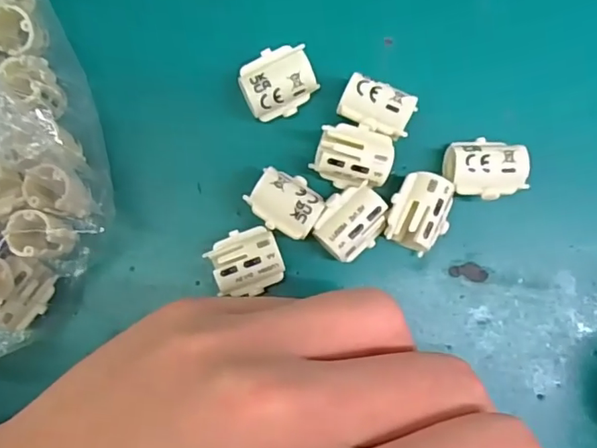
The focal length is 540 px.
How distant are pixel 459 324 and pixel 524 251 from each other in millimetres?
32

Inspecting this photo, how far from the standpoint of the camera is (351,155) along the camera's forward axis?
0.166 meters

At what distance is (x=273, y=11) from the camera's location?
0.615 ft

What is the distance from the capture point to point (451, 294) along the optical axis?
0.585 ft

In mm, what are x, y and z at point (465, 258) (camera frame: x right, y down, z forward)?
(54, 12, 180)

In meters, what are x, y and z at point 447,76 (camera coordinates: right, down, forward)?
(0.048, -0.048, 0.186)

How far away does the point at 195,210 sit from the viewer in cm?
17.7

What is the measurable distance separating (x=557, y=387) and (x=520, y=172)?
7.0 centimetres

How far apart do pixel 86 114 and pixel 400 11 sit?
109mm

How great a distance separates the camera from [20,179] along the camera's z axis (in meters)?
0.151

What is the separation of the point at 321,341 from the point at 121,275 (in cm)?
8.1

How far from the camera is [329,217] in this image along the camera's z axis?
0.167 m

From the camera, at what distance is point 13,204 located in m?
0.149

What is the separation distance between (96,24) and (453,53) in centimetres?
11.8

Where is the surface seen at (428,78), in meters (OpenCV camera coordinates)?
(0.042, -0.047, 0.185)

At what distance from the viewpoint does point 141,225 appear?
17.4cm

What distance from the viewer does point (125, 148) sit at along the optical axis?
0.574 ft

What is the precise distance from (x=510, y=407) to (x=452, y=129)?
3.61 inches
